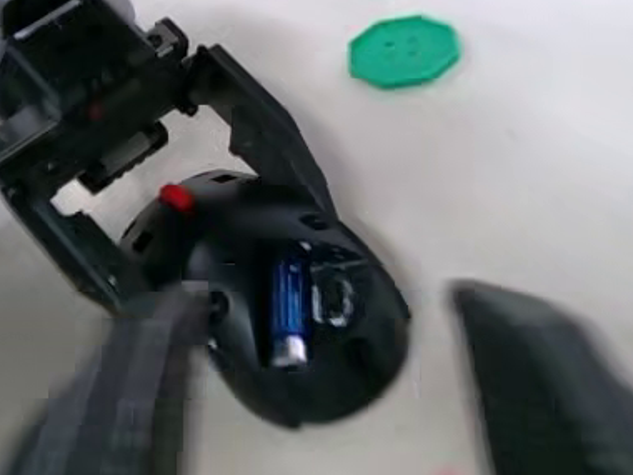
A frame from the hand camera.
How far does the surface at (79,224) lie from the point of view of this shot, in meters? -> 0.184 meters
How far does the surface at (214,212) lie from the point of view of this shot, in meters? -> 0.198 meters
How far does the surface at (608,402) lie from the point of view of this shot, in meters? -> 0.069 meters
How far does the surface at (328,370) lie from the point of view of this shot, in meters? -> 0.178 meters
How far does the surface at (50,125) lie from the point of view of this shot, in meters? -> 0.186 meters
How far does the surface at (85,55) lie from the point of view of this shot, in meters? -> 0.190 meters
